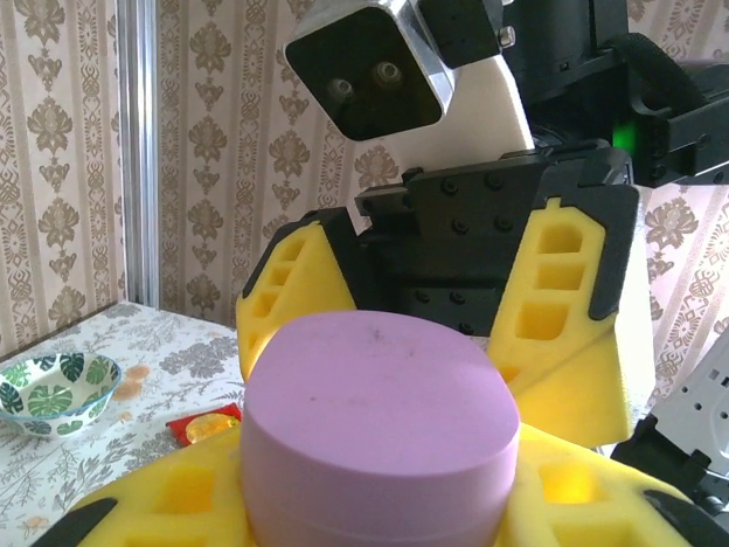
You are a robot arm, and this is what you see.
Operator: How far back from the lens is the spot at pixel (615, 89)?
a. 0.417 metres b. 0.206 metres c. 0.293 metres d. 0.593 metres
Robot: b
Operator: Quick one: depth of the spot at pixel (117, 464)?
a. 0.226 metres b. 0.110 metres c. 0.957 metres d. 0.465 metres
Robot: d
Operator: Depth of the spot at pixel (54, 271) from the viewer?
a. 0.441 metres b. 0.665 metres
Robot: b
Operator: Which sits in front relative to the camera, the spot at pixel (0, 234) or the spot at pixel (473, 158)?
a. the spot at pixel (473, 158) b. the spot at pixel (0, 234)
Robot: a
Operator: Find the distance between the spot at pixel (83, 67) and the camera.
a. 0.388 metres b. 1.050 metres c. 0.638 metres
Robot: c
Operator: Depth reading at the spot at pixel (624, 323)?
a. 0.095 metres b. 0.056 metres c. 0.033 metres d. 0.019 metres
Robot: a
